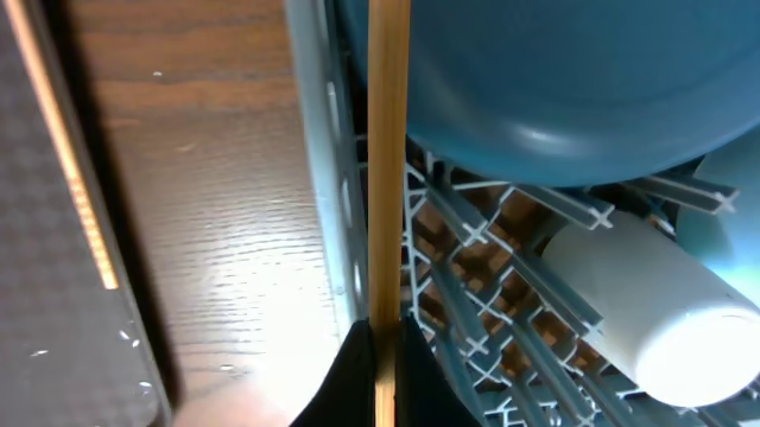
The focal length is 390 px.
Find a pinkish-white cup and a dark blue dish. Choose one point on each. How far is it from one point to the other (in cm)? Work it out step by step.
Pinkish-white cup: pixel (647, 304), depth: about 17.7 cm
Dark blue dish: pixel (570, 84), depth: about 13.0 cm
Offset across the image: about 10.5 cm
Depth offset = 17.7 - 13.0 = 4.7 cm
Total distance = sqrt(offset across the image^2 + depth offset^2) = sqrt(10.5^2 + 4.7^2) = 11.5 cm
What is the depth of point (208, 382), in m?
0.28
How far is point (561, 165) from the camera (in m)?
0.15
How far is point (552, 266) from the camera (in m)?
0.22
